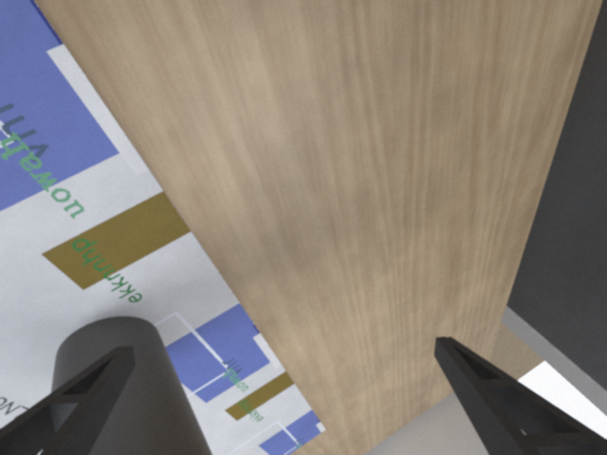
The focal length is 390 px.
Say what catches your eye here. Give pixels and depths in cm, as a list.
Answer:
- cup (146,395): 17.9 cm

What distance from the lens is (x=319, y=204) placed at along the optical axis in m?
0.243

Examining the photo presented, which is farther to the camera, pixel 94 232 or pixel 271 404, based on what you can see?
pixel 271 404

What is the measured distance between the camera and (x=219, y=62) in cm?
16.6

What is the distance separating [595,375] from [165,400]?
705 millimetres

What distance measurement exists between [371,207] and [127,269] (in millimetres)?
159

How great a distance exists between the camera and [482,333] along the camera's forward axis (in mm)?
537

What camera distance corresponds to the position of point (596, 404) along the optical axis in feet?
6.988

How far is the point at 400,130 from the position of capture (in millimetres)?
240

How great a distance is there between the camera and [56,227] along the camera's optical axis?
173mm

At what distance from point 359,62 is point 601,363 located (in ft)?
2.141

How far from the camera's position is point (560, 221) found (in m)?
0.537

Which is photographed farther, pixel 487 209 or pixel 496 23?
pixel 487 209

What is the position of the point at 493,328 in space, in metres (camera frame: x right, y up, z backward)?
(0.271, -0.144, -0.549)

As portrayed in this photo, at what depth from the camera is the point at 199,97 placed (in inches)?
6.71

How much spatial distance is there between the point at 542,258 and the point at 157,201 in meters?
0.608

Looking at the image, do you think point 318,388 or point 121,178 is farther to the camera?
point 318,388

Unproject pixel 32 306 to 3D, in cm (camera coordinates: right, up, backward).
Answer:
(-13.3, -3.9, -19.0)
